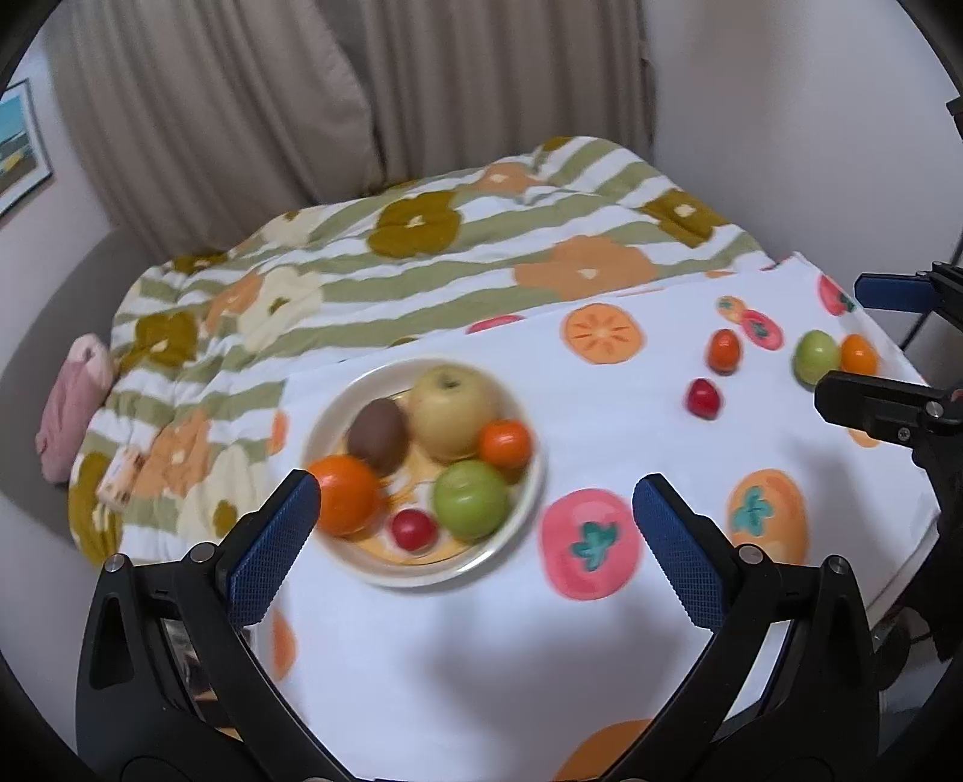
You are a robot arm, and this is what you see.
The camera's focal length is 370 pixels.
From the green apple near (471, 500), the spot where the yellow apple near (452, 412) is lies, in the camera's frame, 1.4 cm left, 5.2 cm up and 3.2 cm forward.
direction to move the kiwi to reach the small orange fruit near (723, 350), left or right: right
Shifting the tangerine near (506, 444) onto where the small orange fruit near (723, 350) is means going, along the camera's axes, 20.5 cm right, 6.6 cm up and 4.5 cm forward.
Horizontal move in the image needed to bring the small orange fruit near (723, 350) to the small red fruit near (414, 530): left.
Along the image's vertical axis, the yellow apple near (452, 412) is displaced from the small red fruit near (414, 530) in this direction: up.
